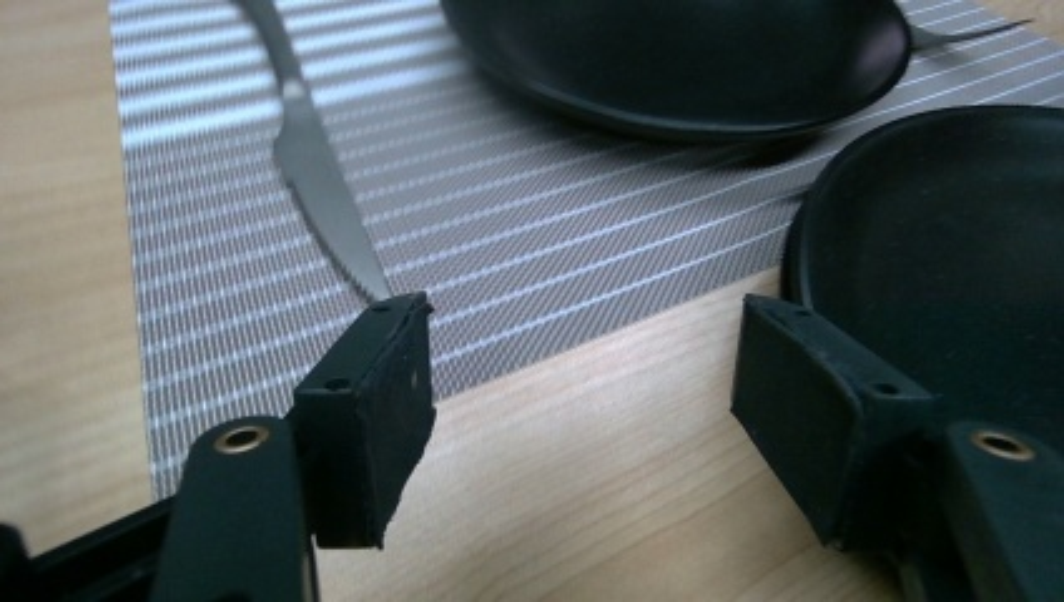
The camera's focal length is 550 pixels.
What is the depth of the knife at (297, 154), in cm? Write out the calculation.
Physical span ~ 2.0 cm
Edge pixels: (276, 163), (327, 143)
Apparent span = sqrt((327 - 276)**2 + (163 - 143)**2) = 55 px
Distance = focal length * physical span / apparent span = 550 * 2.0 / 55 = 20.0 cm
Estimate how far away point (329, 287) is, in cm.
17.4
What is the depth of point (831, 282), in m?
0.144
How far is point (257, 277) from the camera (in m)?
0.174
